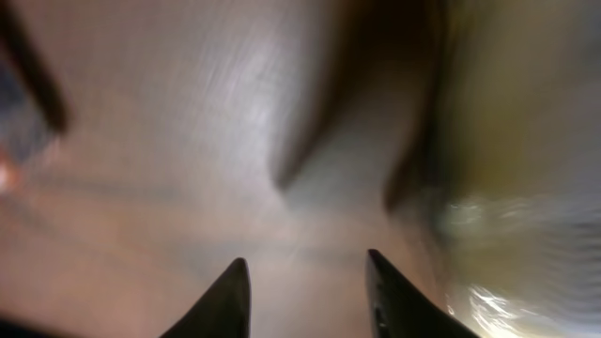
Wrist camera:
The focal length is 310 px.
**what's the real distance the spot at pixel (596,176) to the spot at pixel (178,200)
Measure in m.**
0.136 m

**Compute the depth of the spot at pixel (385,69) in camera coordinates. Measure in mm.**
78 mm

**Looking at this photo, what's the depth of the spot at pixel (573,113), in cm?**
7.6 cm

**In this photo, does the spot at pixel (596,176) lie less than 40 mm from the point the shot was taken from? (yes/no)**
No

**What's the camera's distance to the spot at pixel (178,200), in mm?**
120 mm

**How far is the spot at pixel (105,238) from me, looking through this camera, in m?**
0.145 m

